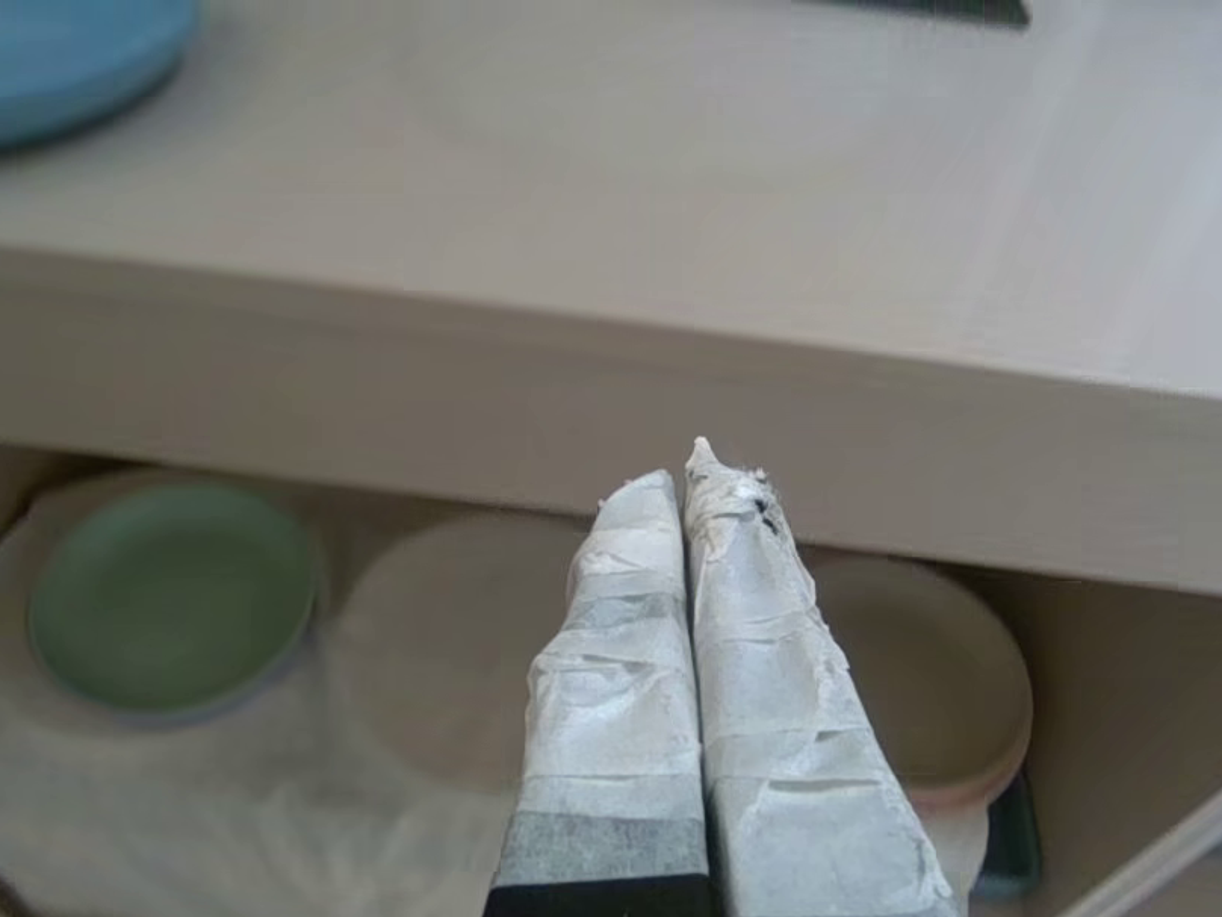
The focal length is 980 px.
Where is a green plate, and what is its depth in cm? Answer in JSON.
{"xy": [168, 599], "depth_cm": 72.2}
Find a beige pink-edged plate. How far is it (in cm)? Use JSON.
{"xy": [947, 681], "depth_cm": 73.0}
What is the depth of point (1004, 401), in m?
0.311
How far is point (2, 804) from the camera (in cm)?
66.4
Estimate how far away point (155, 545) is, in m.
0.743
